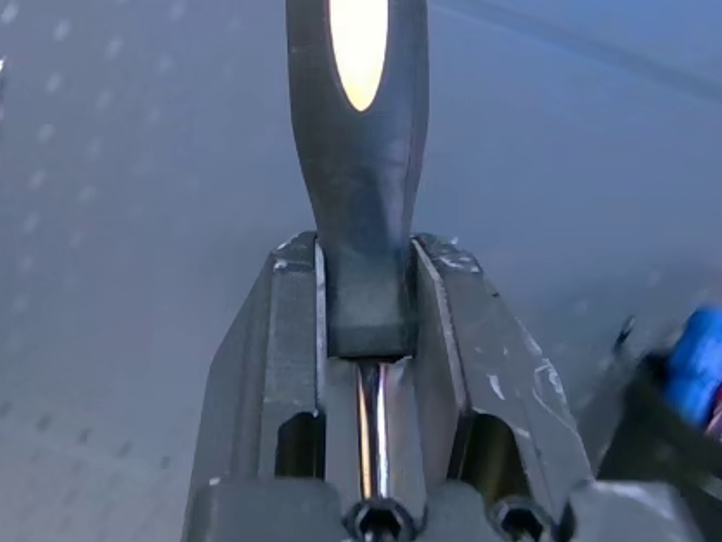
Measured from the camera, the closer of pixel <115, 303> and the screwdriver at <355, 64> is the screwdriver at <355, 64>.
When pixel <579, 12> and pixel <300, 38> are compared by distance to the camera, the closer is pixel <300, 38>.
Pixel <501, 47> is at a depth of 28.5 cm.
Pixel <302, 78> lies at roughly 11.1 cm from the camera.
The image puts pixel <108, 364> at a depth of 36.0 cm.
The z-distance from the camera to pixel <357, 352> is 11.3 cm.
Pixel <115, 303> and the screwdriver at <355, 64> are 27.2 cm apart.
distance from pixel <302, 78> to pixel <579, 12> is roughly 20.8 cm
